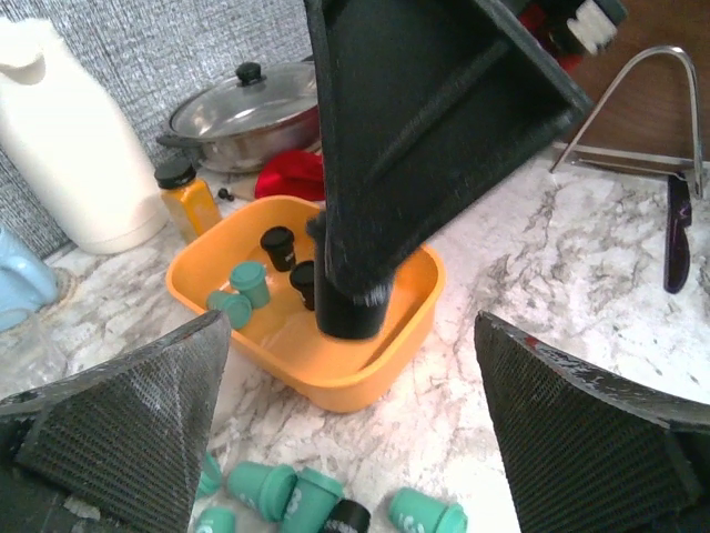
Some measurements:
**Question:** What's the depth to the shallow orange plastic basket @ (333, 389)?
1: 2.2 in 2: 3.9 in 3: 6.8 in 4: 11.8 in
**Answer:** 4

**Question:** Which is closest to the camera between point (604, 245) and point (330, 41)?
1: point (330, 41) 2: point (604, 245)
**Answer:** 1

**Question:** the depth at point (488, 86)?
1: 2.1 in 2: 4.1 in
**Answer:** 2

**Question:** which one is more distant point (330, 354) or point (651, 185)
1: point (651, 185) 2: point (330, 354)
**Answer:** 1

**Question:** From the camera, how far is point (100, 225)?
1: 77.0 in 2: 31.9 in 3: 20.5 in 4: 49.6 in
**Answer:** 3

